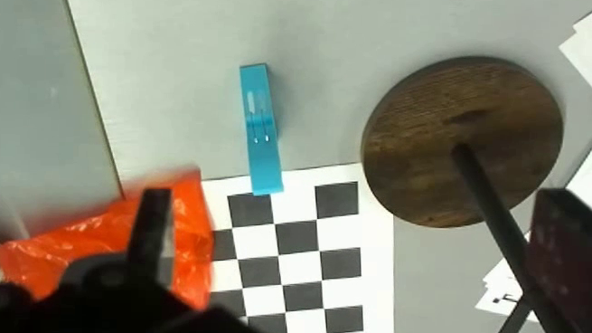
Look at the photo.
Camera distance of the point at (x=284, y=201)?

Depth: 617 millimetres.

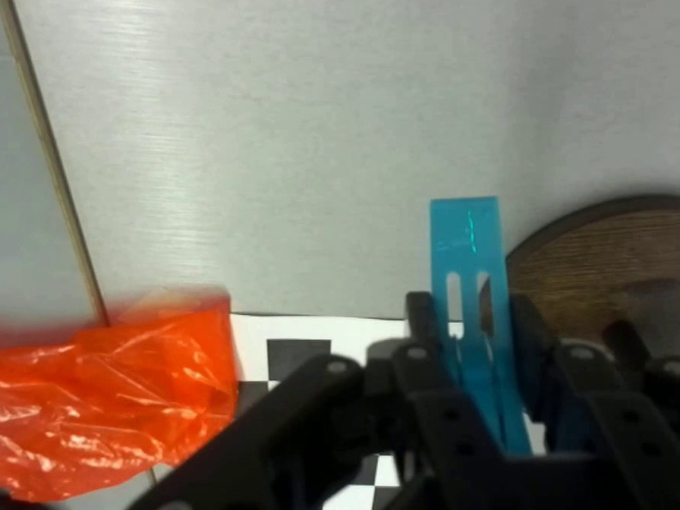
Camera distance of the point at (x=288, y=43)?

Depth: 237 millimetres.

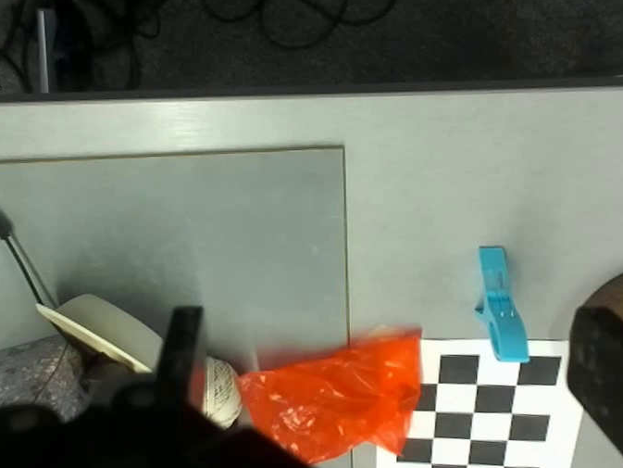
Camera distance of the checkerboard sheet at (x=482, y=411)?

Depth: 759 millimetres.

